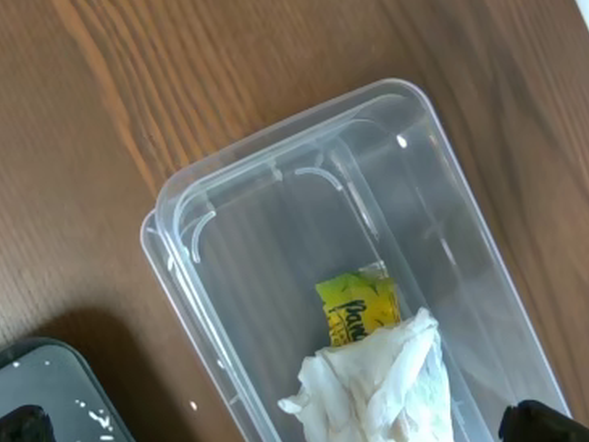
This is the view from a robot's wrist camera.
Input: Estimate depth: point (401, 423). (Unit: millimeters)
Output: 302 millimeters
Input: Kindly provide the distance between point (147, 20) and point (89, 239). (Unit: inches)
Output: 5.3 inches
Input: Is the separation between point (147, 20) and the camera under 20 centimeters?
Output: nope
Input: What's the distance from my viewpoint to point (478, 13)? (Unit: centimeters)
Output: 39.0 centimeters
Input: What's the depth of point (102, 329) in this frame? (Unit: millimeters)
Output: 291 millimeters
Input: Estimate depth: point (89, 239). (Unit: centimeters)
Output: 29.3 centimeters
